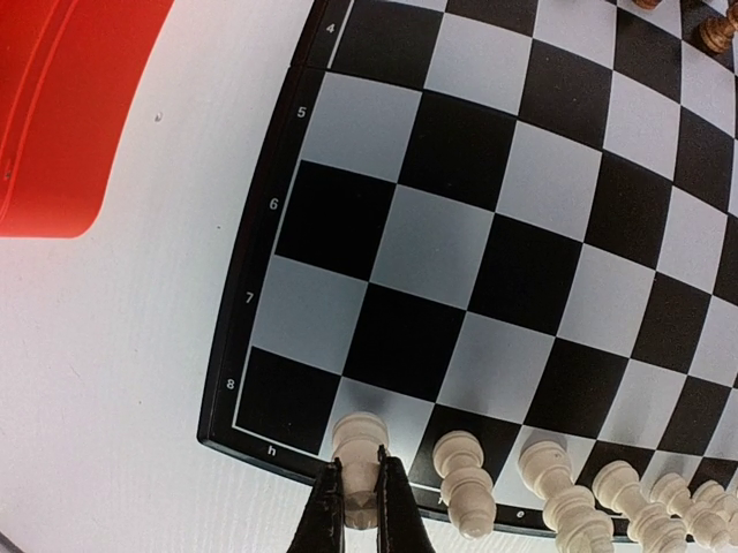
Measure the straight-line distance from the surface at (x=563, y=426) to the surface at (x=53, y=158). About 20.6cm.
What distance is there between the surface at (x=428, y=493) and the surface at (x=391, y=341)? About 5.8cm.
What distance is the surface at (x=125, y=227) from the camera at? About 14.6cm.
how far apart the surface at (x=514, y=66) and the surface at (x=672, y=172) About 6.8cm.
So how far away from us is the surface at (x=514, y=66) in this picture? About 11.2cm.
what depth is the surface at (x=391, y=341) at About 12.2cm.
How far is the surface at (x=53, y=158) from where the picture was taken? About 11.2cm.
Camera distance of the surface at (x=672, y=172)? About 10.7cm.
